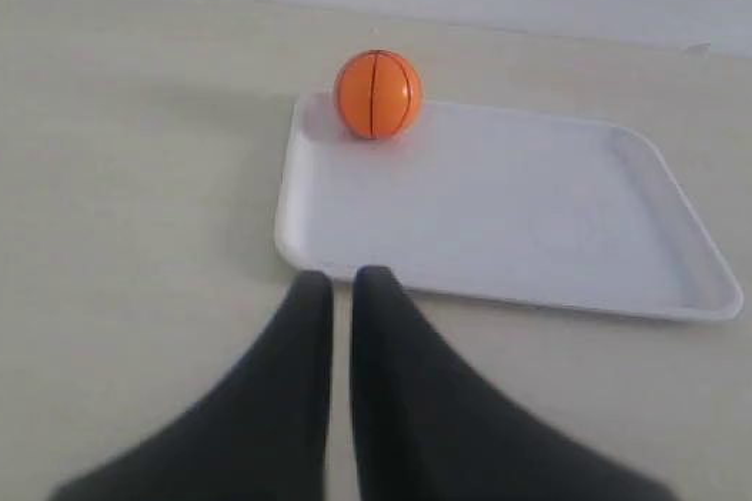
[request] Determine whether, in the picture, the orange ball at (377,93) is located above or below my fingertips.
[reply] The orange ball at (377,93) appears above the fingertips in the picture.
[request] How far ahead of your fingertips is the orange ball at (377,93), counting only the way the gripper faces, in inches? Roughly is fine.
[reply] That'd be 13 in.
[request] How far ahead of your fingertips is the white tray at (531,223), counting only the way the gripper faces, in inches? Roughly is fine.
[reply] That'd be 12 in.
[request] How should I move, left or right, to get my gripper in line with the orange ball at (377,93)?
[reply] The answer is right.
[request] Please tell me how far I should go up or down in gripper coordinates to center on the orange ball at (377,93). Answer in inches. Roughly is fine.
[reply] Go 2 in down.
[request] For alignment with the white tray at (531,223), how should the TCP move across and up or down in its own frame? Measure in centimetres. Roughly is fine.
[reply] Move the gripper 12 cm to the right and 12 cm down.
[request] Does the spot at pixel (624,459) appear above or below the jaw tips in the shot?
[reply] The spot at pixel (624,459) appears below the jaw tips in the shot.
